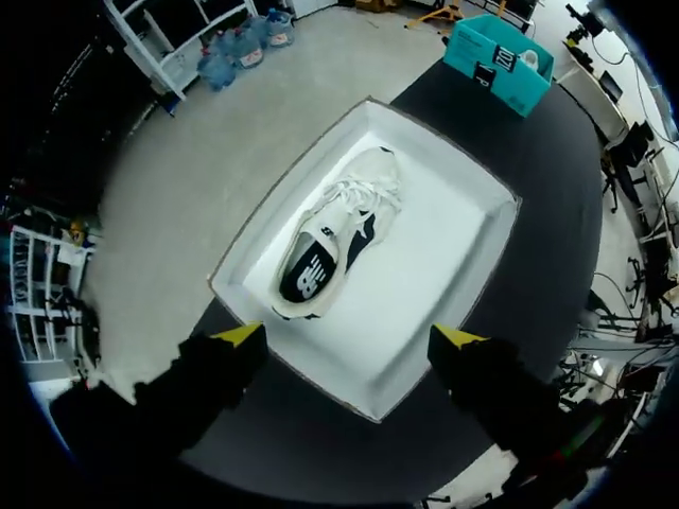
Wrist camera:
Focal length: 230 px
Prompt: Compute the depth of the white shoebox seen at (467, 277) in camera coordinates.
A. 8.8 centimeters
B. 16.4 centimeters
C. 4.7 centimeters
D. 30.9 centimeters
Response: D

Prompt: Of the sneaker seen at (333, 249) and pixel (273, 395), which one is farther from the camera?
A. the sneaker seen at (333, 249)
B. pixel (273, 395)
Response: B

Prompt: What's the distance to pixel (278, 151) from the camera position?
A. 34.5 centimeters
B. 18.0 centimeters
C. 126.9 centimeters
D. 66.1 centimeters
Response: C

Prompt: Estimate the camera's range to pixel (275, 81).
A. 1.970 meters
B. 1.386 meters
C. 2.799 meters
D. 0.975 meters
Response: B

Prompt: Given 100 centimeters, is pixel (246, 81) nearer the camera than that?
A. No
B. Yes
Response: A

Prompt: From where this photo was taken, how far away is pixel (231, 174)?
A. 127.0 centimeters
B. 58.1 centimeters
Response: A

